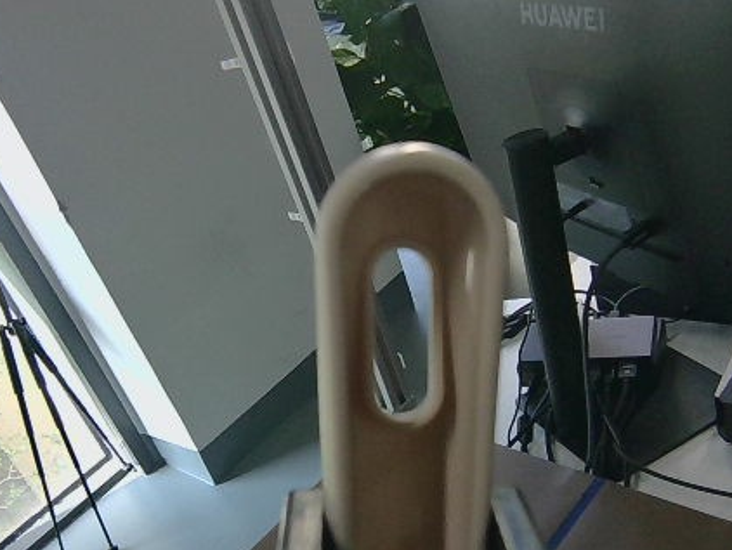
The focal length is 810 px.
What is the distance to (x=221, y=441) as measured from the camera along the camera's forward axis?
6.730ft

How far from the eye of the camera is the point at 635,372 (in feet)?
2.695

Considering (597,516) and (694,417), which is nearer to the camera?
(597,516)

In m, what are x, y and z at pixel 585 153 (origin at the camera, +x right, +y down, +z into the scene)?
(0.193, -0.106, 0.726)

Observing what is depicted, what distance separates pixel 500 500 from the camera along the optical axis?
14.4 cm

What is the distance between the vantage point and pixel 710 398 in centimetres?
81.1

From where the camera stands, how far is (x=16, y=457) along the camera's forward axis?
6.608 ft

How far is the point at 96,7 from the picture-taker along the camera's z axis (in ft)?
5.377

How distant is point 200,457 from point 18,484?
47.9 centimetres

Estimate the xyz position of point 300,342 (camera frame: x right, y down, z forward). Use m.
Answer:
(-0.177, 0.184, 2.191)

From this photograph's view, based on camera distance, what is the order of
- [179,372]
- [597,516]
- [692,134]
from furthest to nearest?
[179,372], [597,516], [692,134]

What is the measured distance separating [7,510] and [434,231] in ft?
7.163

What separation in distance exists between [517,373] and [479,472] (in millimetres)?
769

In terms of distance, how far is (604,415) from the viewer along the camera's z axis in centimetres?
79.4

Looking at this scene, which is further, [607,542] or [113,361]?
[113,361]

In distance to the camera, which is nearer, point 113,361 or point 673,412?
point 673,412

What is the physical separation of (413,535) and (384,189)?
0.062 metres

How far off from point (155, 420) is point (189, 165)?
0.675 meters

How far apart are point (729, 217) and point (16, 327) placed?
1661mm

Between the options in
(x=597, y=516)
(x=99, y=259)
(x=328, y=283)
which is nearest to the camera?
(x=328, y=283)

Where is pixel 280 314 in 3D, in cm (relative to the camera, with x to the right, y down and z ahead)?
(-22.5, 10.5, 212.1)

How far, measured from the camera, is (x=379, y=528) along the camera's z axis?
14.3cm

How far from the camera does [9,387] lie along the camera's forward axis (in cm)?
197.1
